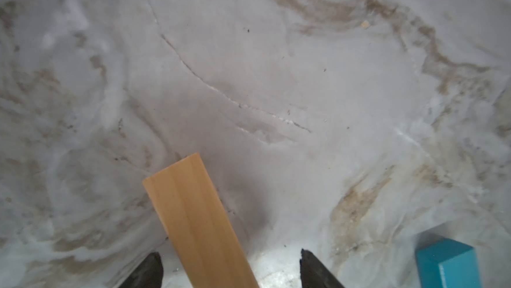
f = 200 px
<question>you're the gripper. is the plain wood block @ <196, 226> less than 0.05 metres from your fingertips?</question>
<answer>Yes</answer>
